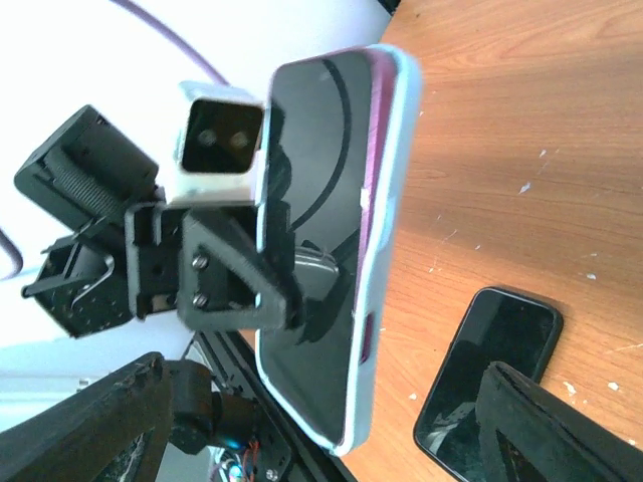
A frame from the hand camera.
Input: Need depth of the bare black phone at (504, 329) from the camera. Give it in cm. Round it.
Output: Roughly 32 cm.
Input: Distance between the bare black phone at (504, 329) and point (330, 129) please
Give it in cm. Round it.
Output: Roughly 26 cm.
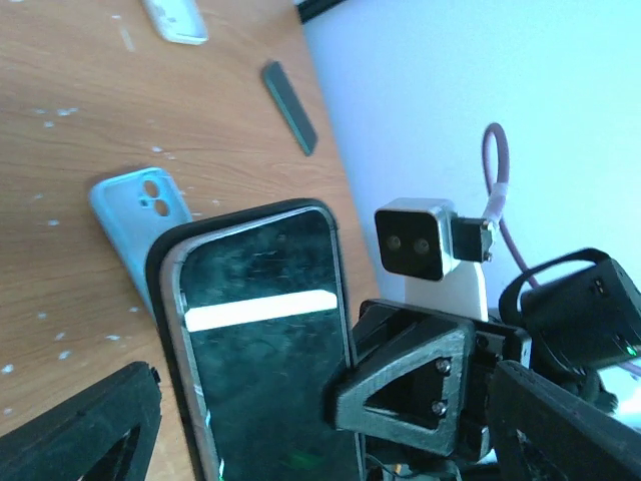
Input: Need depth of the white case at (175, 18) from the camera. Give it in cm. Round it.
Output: Roughly 41 cm.
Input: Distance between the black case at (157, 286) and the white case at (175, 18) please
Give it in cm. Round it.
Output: Roughly 40 cm.
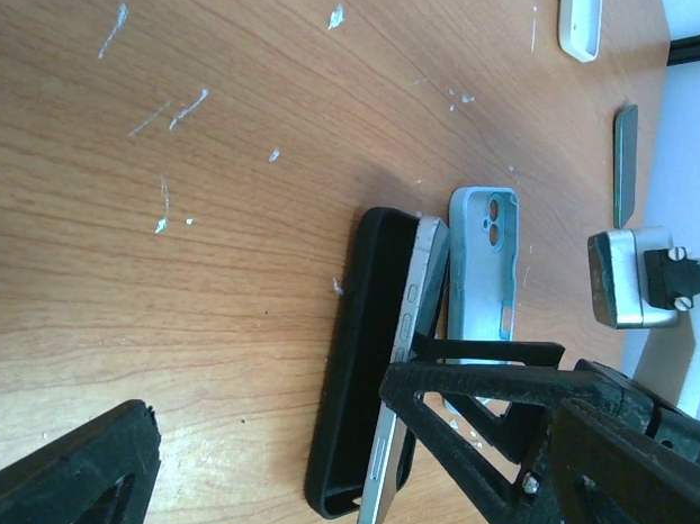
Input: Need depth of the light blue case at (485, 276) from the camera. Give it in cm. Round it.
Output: Roughly 31 cm.
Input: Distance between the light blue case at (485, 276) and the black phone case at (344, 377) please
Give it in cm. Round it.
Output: Roughly 15 cm.
